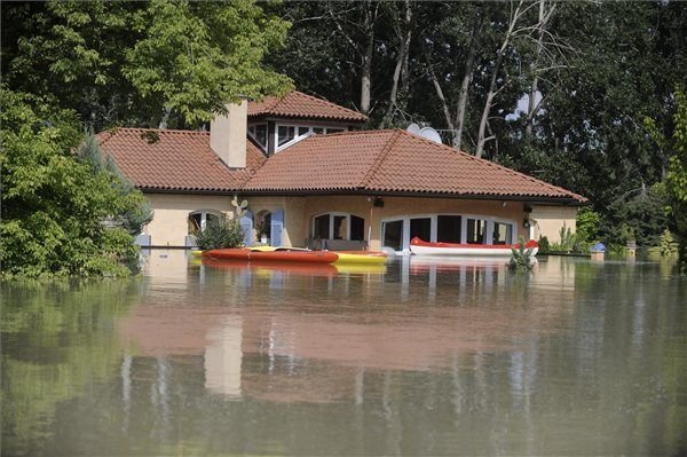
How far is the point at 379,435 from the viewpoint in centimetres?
1146

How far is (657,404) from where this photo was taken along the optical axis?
1342 centimetres

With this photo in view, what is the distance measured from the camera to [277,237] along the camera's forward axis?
173 ft

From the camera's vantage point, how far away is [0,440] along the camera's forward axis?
431 inches

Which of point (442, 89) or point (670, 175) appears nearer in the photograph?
point (670, 175)

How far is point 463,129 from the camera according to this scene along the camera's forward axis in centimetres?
6738

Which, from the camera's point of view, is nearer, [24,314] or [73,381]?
[73,381]

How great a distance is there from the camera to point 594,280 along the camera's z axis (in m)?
36.4

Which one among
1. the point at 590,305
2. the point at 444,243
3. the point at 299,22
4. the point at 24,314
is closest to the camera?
the point at 24,314

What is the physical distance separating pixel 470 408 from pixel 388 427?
4.46 ft

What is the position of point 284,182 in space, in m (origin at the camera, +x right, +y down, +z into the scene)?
(-2.37, -1.84, 51.91)

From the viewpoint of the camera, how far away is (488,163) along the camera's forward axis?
53094 millimetres

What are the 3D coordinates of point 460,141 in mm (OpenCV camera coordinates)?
(6055, -4490, 66625)

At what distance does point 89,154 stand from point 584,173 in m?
35.3

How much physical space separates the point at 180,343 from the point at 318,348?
1908 millimetres

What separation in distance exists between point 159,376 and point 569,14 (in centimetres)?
5539

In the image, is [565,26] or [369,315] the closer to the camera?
[369,315]

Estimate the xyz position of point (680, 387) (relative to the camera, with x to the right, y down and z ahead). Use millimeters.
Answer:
(3817, 1802, 14617)

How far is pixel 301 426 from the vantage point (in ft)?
38.7

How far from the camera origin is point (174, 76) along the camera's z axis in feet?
100

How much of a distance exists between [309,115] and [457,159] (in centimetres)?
777

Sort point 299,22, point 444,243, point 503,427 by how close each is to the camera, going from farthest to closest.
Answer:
point 299,22 > point 444,243 > point 503,427

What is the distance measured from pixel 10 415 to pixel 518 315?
42.9ft
